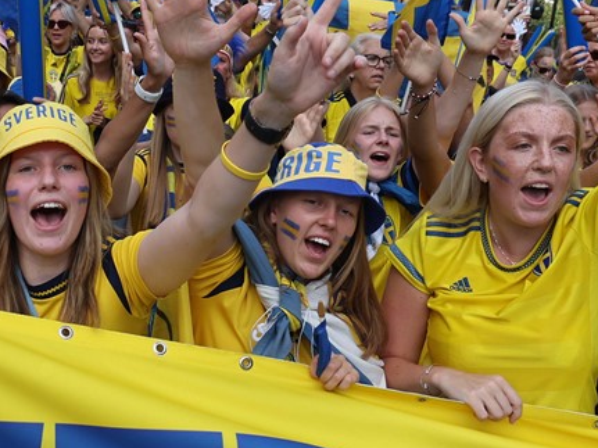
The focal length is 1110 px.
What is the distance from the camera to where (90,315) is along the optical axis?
2.84 m

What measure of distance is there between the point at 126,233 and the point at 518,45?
7.21m

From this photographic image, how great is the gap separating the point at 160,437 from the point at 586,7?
4396 mm

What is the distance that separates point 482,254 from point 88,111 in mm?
4277

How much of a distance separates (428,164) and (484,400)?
2.36m

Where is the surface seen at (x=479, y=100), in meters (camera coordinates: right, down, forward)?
(1.17, -0.82, 7.72)

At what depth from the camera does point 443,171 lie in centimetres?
498

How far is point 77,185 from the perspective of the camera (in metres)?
2.88

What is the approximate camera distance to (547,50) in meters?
9.32

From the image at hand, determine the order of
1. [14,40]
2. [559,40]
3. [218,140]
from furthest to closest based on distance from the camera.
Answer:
[559,40]
[14,40]
[218,140]

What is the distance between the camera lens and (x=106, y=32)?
22.6 feet

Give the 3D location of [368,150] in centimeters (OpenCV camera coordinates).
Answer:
(25, -28, 433)

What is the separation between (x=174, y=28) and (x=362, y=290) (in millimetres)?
952

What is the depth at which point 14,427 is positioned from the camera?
2473 millimetres

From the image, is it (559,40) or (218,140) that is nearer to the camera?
(218,140)

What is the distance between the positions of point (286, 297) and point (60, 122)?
30.1 inches

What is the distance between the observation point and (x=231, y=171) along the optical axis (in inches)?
104

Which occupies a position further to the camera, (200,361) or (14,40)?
(14,40)

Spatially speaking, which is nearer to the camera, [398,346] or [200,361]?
[200,361]

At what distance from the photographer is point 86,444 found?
2496mm

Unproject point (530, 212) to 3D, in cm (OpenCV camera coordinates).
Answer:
(61, -3, 315)

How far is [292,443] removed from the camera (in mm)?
2587

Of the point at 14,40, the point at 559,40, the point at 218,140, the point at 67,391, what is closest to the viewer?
the point at 67,391
